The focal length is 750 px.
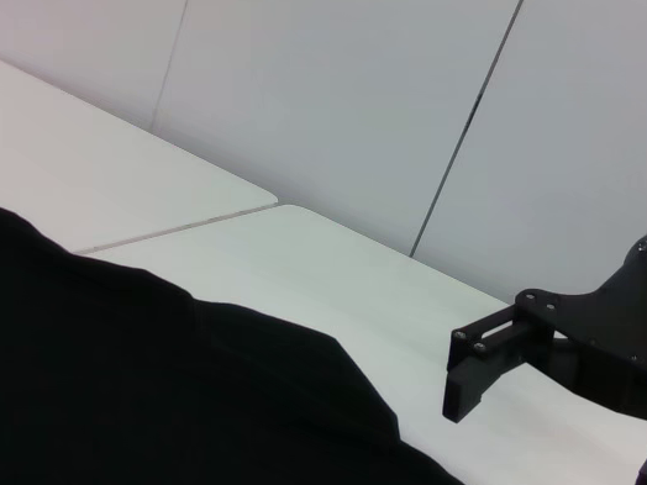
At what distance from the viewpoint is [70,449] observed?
35.6 cm

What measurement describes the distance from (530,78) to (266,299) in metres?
0.405

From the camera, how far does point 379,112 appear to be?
0.878 m

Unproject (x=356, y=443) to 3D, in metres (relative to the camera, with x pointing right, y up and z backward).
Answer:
(0.019, -0.117, -0.438)

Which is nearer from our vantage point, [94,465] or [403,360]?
[94,465]

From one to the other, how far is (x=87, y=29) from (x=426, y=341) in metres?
0.629

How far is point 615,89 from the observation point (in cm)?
79.0

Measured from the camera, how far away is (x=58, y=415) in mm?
378

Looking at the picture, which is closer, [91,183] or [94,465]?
[94,465]

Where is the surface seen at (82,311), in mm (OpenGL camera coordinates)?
(-154, -44, -480)

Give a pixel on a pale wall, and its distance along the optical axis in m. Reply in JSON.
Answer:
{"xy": [342, 88], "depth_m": 0.887}

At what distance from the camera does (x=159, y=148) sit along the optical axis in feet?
3.002

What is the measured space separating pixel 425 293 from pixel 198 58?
16.41 inches

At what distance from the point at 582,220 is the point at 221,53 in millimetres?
468

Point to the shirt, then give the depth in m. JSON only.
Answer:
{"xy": [121, 420], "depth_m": 0.390}

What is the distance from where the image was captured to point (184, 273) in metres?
0.603

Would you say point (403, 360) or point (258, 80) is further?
point (258, 80)

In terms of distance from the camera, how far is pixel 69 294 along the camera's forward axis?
1.628ft

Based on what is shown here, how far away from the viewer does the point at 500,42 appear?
32.17 inches
